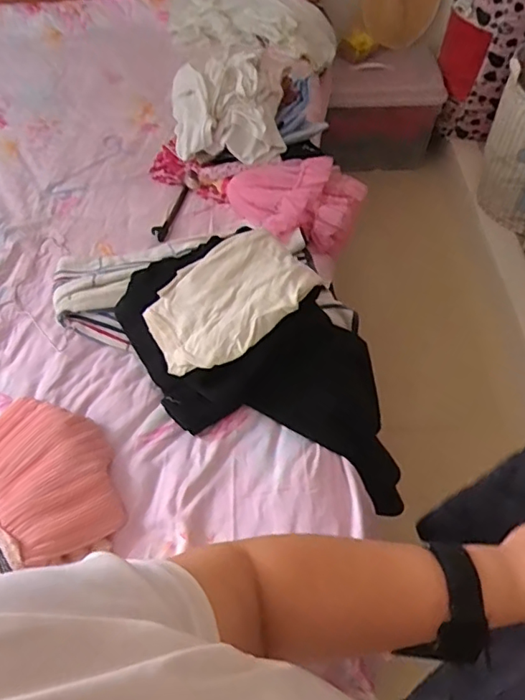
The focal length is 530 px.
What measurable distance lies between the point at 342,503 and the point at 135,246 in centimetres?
78.2

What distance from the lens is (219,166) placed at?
127.5 centimetres

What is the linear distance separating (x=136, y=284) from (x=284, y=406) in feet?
1.191

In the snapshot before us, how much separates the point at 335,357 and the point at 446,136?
142.2 cm

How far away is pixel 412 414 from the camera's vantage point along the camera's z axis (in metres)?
1.614

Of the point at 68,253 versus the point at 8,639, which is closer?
the point at 8,639

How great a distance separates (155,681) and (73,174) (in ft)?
4.529

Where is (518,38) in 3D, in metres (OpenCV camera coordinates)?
(0.795, -0.969, 1.662)

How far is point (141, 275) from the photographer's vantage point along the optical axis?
1008 millimetres

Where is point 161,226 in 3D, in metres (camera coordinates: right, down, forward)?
(-0.239, -0.291, 1.265)

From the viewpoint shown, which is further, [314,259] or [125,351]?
[314,259]

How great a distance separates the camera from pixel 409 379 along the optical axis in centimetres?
163.5

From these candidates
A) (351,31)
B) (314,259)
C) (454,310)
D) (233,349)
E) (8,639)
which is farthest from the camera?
(351,31)

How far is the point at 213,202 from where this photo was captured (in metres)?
1.300

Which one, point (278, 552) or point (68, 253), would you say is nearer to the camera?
point (278, 552)

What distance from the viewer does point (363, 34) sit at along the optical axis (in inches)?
76.33

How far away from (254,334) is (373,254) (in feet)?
2.785

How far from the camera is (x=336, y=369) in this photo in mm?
1074

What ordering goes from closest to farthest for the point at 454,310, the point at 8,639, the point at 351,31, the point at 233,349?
1. the point at 8,639
2. the point at 233,349
3. the point at 454,310
4. the point at 351,31

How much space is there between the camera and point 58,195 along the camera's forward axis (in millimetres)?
1347

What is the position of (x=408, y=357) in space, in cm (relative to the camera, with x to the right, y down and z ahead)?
(44.8, 2.3, 164.1)

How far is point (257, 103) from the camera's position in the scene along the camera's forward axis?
1219 mm

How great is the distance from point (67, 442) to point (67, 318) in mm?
304
